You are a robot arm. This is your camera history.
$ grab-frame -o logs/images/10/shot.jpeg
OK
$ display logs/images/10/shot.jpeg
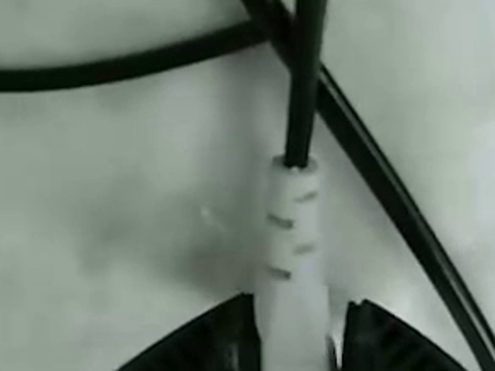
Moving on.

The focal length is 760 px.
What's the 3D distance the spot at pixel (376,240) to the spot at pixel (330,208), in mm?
About 9 mm

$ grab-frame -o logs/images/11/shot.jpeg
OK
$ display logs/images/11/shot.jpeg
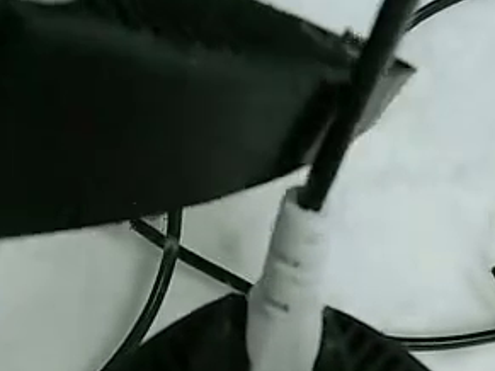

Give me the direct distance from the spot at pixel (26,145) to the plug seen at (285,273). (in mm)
About 56 mm

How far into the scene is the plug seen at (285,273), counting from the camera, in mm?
About 114 mm

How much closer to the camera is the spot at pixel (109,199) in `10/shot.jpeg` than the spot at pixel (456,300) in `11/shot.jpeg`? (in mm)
99 mm

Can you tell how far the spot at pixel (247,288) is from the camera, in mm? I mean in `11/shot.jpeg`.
About 221 mm

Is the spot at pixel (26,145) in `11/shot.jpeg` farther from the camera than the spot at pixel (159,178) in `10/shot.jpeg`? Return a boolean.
False

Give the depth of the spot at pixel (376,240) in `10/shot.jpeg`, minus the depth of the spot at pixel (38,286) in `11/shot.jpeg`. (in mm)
-114 mm

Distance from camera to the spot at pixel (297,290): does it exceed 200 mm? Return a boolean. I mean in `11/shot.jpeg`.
False

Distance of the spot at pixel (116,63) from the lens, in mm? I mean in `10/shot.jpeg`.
About 109 mm

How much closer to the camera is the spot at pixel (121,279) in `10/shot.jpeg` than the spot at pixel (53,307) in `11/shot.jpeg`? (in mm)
104 mm

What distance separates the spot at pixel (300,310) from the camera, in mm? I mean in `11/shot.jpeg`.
About 117 mm

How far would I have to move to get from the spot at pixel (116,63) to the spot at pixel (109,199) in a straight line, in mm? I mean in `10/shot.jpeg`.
About 21 mm

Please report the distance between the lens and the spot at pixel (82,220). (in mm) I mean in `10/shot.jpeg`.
About 120 mm

